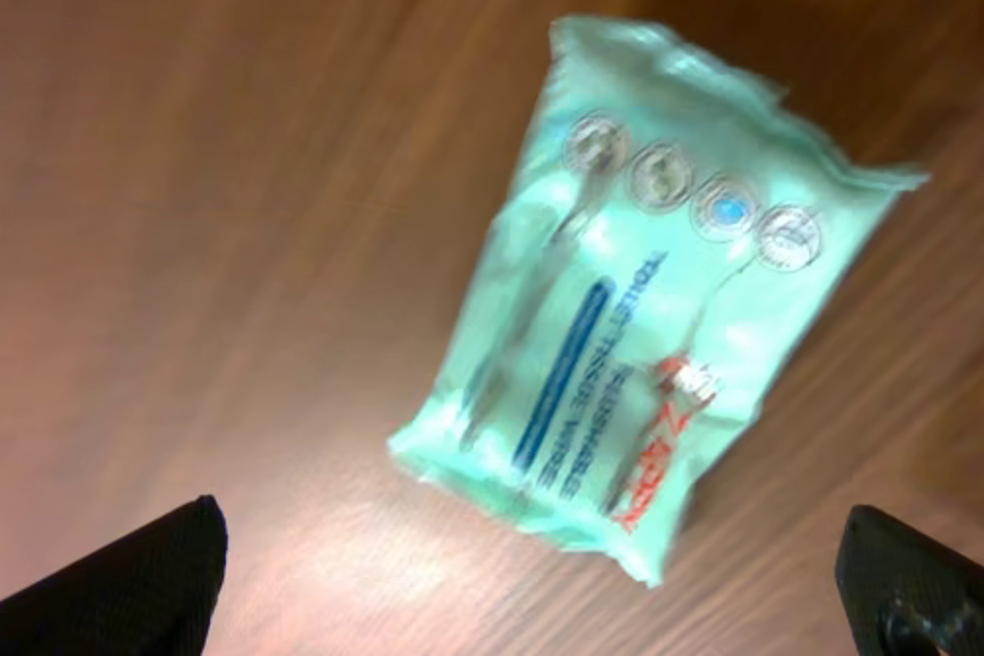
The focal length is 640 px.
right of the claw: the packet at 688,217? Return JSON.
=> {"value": true}
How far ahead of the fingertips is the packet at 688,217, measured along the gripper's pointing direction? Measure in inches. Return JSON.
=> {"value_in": 2.4}
